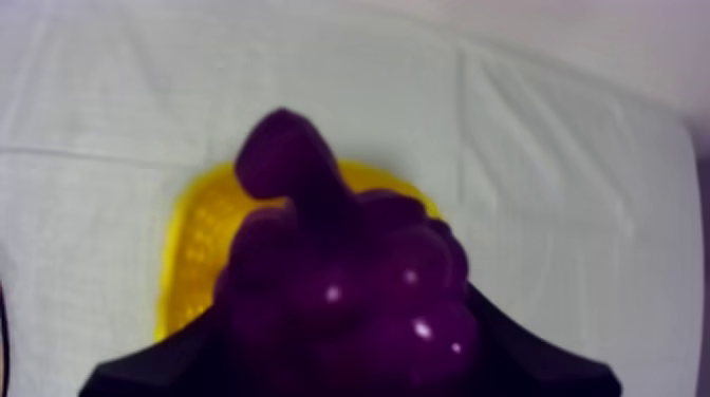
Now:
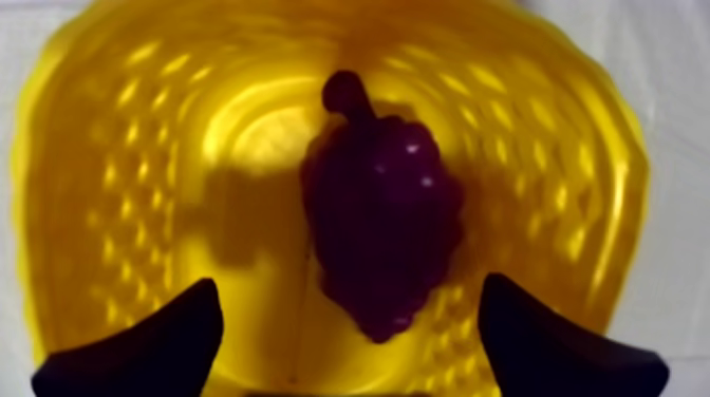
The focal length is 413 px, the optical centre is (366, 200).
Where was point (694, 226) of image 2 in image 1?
[563, 274]
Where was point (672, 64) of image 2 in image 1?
[520, 173]
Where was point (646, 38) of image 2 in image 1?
[498, 161]
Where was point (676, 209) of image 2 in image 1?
[543, 265]
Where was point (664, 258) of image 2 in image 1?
[542, 299]
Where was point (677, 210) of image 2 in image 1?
[544, 265]
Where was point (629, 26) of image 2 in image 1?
[484, 157]
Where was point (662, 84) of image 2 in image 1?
[514, 187]
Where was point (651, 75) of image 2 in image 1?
[504, 183]
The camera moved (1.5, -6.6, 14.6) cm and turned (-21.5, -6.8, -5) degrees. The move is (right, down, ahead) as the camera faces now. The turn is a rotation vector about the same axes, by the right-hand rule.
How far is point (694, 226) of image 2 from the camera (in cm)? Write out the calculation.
Same point in image 1: (563, 274)
Lens distortion: too large to triangulate
Depth ≈ 23.0 cm
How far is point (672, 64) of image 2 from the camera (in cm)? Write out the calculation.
Same point in image 1: (520, 173)
Lens distortion: too large to triangulate
Depth ≈ 20.0 cm
